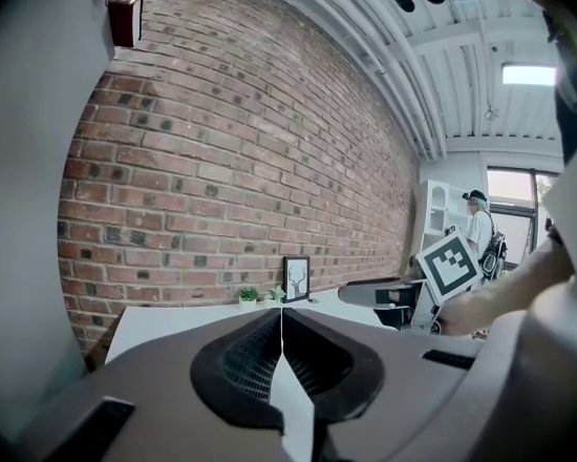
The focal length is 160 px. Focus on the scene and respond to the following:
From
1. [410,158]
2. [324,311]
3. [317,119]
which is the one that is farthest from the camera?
[410,158]

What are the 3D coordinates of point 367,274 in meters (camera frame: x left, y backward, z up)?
(-0.670, -1.243, -0.364)

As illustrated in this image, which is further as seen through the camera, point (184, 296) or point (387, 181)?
point (387, 181)

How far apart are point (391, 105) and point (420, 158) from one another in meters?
1.459

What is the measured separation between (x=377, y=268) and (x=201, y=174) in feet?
4.991

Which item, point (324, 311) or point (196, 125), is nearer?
point (196, 125)

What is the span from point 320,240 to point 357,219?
372mm

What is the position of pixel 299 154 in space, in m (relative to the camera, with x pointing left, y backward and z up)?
(-0.050, -0.659, 0.334)

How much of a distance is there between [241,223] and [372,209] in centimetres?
102.1

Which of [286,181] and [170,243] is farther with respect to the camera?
[286,181]

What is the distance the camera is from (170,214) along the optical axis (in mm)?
402

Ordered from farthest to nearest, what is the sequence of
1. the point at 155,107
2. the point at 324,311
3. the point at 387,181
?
the point at 387,181, the point at 324,311, the point at 155,107

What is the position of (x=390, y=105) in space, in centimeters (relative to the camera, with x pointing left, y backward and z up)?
(-112.3, -130.4, 135.8)

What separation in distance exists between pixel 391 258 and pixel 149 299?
2020mm

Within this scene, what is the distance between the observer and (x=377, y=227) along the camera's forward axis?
4.039ft

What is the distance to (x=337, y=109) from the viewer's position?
78.1 centimetres

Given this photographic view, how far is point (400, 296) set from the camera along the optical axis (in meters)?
0.176

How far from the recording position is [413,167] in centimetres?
193.5

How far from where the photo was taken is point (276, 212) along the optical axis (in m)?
0.628

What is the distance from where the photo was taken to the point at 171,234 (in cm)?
41.0

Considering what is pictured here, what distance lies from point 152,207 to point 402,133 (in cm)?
240.7

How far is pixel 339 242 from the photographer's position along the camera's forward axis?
0.918m

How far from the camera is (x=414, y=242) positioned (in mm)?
1765
